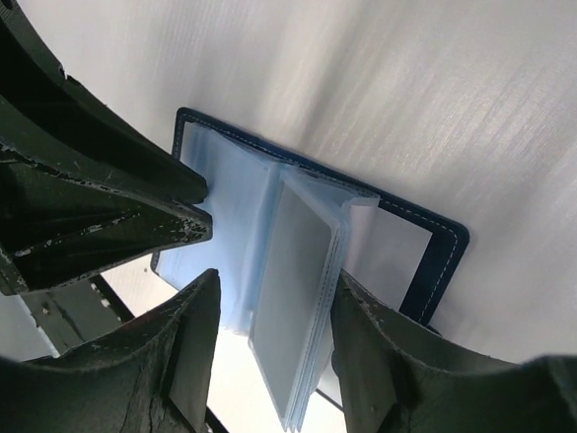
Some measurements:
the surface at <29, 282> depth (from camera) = 15.3 centimetres
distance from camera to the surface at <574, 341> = 12.4 centimetres
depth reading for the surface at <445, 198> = 14.0 centimetres
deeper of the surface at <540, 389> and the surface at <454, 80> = The surface at <454, 80>
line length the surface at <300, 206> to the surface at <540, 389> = 11.8 centimetres
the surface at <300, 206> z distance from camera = 15.1 centimetres
